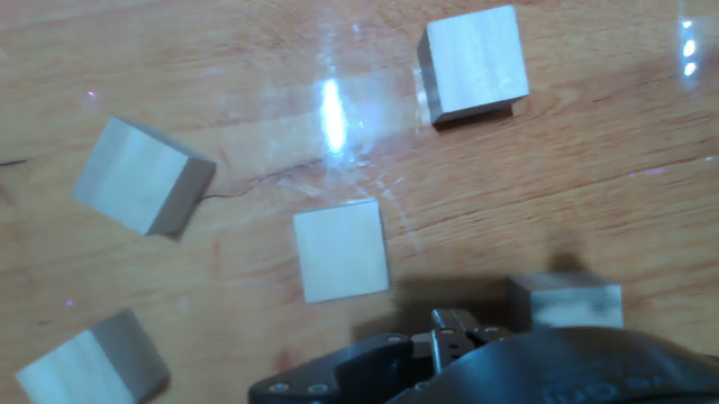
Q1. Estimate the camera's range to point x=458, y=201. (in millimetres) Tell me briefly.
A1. 398 millimeters from the camera.

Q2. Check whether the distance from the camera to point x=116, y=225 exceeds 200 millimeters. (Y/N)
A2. Y.

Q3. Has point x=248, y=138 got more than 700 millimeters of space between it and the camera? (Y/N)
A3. N.

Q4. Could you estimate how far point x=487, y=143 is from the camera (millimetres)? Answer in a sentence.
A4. It's about 397 millimeters away.

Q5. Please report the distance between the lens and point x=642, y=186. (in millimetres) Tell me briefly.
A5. About 398 millimeters from the camera.

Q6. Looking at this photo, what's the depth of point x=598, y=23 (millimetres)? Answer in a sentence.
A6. It's about 395 millimeters away.

